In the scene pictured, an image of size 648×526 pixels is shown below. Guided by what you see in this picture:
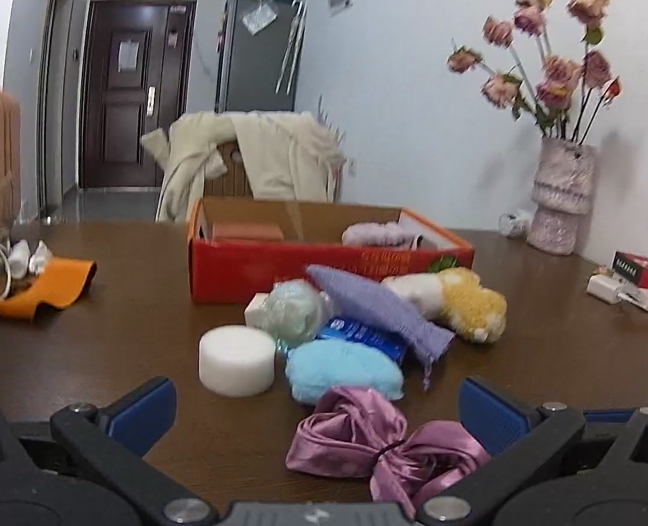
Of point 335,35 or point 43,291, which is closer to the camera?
point 43,291

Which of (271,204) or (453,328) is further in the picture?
(271,204)

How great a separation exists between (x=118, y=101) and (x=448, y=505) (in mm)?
4929

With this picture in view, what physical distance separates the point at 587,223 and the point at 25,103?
3.29m

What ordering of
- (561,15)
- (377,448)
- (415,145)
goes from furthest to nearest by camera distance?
1. (415,145)
2. (561,15)
3. (377,448)

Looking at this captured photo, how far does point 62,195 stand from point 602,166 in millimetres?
4261

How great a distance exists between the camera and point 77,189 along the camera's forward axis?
13.863ft

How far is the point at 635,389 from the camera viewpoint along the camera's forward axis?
1.178 feet

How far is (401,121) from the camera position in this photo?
1648 millimetres

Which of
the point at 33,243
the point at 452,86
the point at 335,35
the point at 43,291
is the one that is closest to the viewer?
the point at 43,291

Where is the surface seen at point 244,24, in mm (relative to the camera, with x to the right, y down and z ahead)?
(-552, -1671, 2759)

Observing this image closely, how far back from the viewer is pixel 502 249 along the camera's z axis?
32.38 inches

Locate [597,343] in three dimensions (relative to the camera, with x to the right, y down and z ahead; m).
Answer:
(0.329, 0.095, 0.458)

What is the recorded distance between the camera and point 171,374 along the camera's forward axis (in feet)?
1.07

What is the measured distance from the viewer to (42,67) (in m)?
2.76

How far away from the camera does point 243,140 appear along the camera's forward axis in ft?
4.06

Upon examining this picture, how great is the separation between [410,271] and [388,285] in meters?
0.05

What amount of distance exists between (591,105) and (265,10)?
2.62 meters

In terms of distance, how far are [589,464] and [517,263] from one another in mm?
725

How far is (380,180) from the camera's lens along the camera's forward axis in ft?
5.98

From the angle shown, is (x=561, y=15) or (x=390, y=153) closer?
(x=561, y=15)

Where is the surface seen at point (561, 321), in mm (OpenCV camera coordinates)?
(305, 74, 512)

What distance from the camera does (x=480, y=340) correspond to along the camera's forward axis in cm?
40.8
